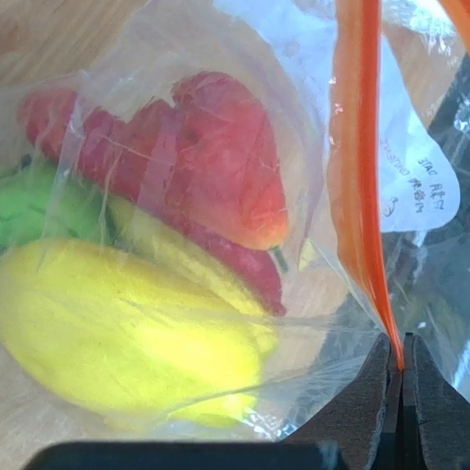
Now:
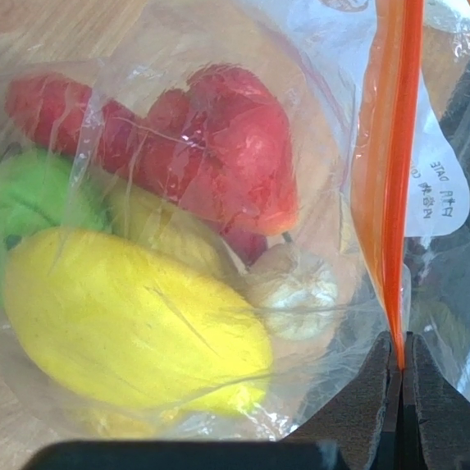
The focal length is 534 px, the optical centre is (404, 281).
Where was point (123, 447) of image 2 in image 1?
on the gripper
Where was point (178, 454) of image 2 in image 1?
on the gripper
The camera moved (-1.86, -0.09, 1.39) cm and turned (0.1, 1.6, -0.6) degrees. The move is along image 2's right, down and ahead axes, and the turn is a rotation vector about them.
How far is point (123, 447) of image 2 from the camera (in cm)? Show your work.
Match in image 1: it moves with the camera, so can't triangulate
Depth by eye ≈ 3.2 cm
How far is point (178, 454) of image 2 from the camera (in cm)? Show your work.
Match in image 1: it moves with the camera, so can't triangulate
Depth by eye ≈ 3.3 cm
